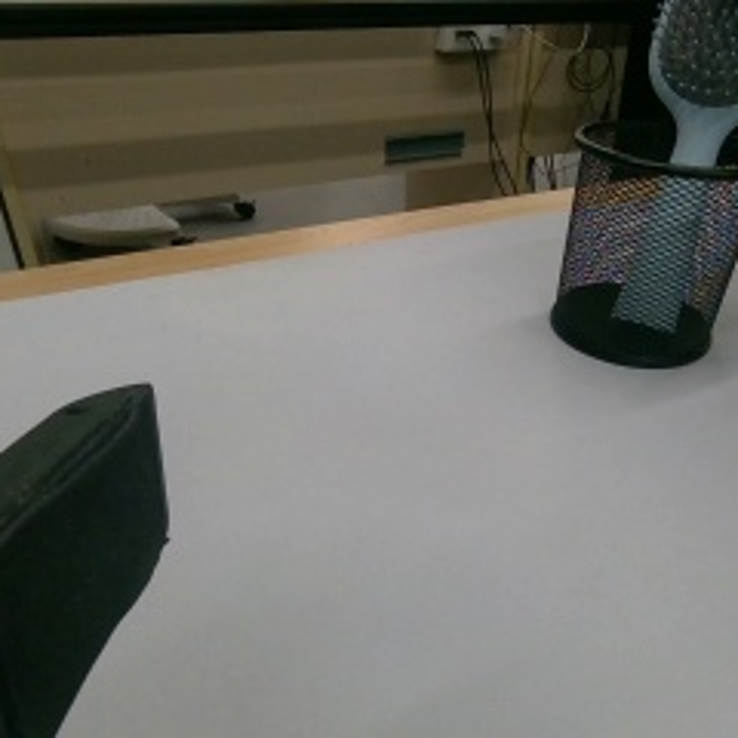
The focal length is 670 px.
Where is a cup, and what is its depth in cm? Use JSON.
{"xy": [659, 213], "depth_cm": 28.6}
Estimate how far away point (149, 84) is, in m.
1.26
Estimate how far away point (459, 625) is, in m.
0.20
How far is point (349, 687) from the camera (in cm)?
18.1
